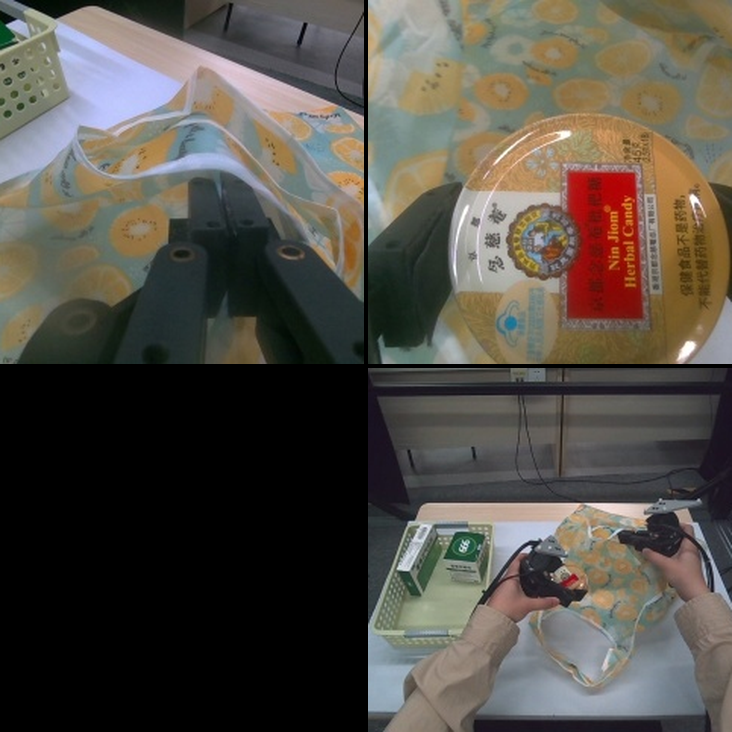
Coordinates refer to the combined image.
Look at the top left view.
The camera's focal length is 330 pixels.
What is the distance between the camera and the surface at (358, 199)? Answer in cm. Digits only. 27.1
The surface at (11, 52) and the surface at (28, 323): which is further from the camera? surface at (11, 52)
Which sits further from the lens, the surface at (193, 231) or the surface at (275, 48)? surface at (275, 48)
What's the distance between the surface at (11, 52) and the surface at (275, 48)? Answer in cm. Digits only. 162.6
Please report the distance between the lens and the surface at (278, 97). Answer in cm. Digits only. 39.0
